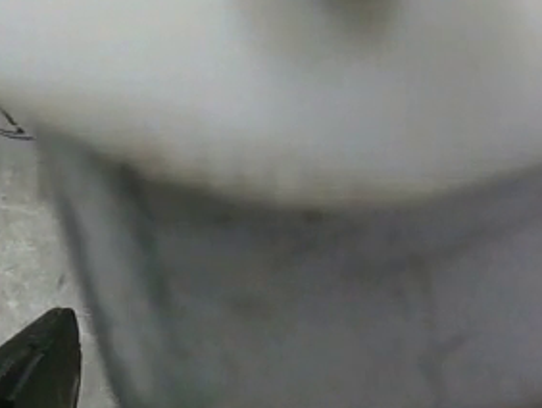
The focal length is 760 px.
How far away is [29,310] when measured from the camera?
0.824ft

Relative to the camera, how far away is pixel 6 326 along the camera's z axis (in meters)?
0.25

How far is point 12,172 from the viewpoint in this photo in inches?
10.58

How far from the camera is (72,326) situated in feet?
0.44

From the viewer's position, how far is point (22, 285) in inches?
10.01

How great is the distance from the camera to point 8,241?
0.26m

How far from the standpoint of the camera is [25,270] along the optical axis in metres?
0.26

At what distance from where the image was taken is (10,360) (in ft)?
0.35
